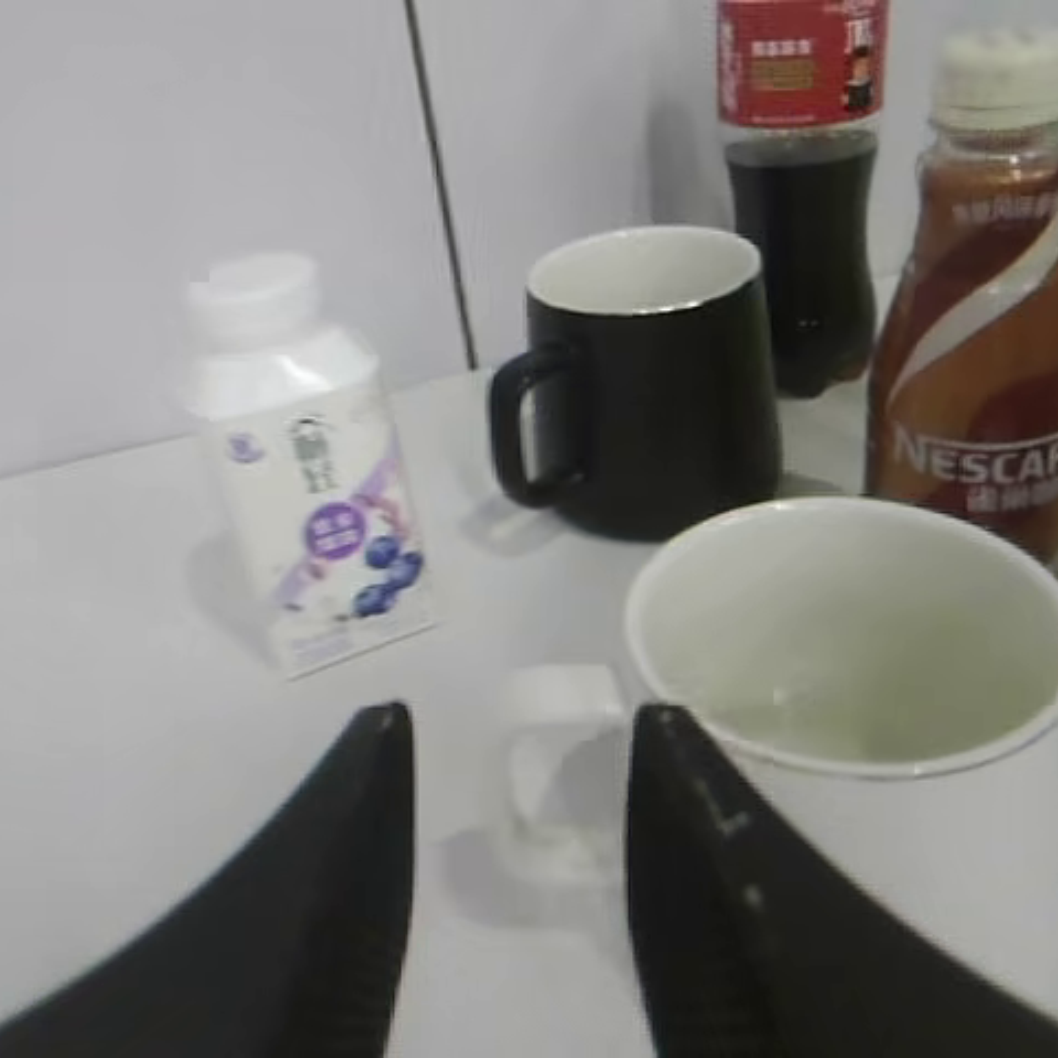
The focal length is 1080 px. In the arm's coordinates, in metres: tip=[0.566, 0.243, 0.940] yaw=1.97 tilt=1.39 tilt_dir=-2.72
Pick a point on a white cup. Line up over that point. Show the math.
White cup: pixel (887, 684)
Spot straight below the gripper: below the picture
Error right in the picture ≈ 0.076 m
Error up in the picture ≈ 0.099 m
Picture right, in the arm's axes = (cos(yaw), sin(yaw)) = (cos(1.97), sin(1.97)) = (-0.389, 0.921)
Picture up, in the arm's axes = (-sin(yaw), cos(yaw)) = (-0.921, -0.389)
Move = error right × picture right + error up × picture up = 0.076 × (-0.389, 0.921) + 0.099 × (-0.921, -0.389) = (-0.121, 0.031) m
Target = tip + move = (0.566, 0.243) + (-0.121, 0.031) = (0.445, 0.274) m
Length of the move = √((-0.121)² + 0.031²) = 0.125 m
Lined up before the move (within 0.02 m)? 0.125 ≥ 0.02, so no
